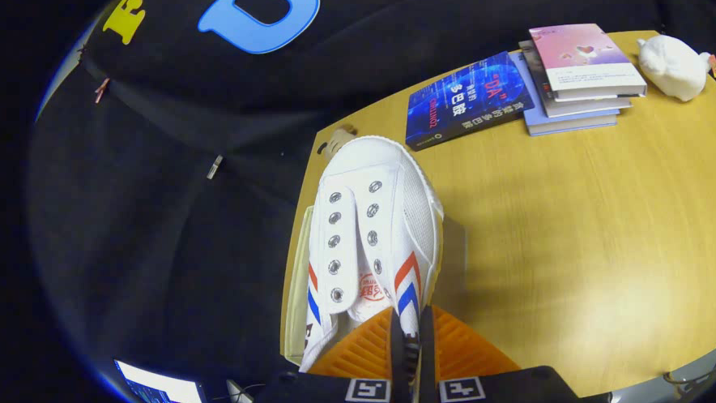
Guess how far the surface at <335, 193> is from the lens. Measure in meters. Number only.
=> 0.170
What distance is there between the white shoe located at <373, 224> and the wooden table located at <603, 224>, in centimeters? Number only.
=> 32.8
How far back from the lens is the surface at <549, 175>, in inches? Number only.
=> 13.0
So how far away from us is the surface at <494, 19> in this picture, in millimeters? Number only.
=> 449
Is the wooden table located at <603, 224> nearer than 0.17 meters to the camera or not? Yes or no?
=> no
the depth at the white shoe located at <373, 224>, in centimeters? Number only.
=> 14.7
